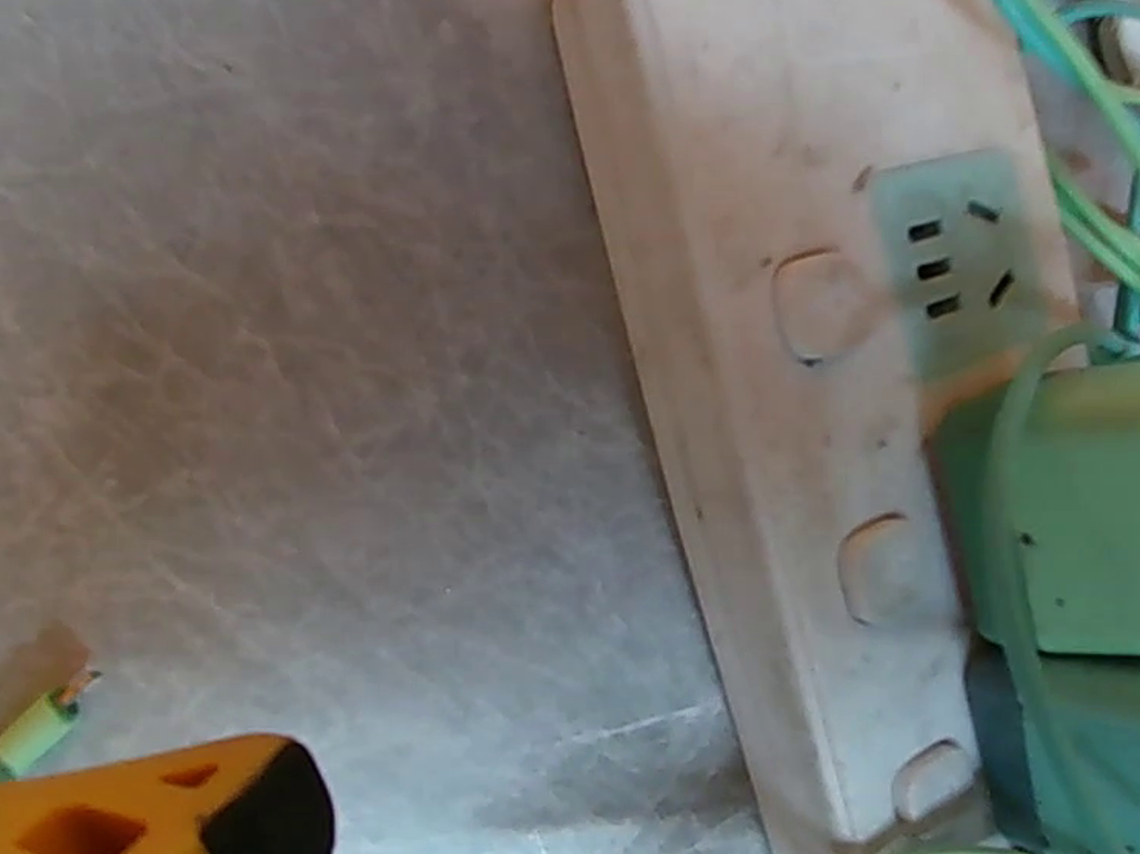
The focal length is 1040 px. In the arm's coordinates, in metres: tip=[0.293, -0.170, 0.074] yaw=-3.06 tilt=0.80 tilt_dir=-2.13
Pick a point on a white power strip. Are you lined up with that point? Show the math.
White power strip: pixel (734, 191)
Where the gripper would land, going straight down: (443, 628)
Offset right in the picture ≈ 0.032 m
Offset up in the picture ≈ 0.064 m
Picture right, in the arm's axes = (cos(yaw), sin(yaw)) = (cos(-3.06), sin(-3.06)) = (-0.997, -0.082)
Picture up, in the arm's axes = (-sin(yaw), cos(yaw)) = (0.082, -0.997)
Move = offset right · picture right + offset up · picture up = 0.032 · (-0.997, -0.082) + 0.064 · (0.082, -0.997) = (-0.027, -0.066) m
New position = tip + move = (0.293, -0.170) + (-0.027, -0.066) = (0.266, -0.236) m
Distance to move = √((-0.027)² + (-0.066)²) = 0.071 m
Lined up (within 0.02 m)? 0.071 ≥ 0.02, so no
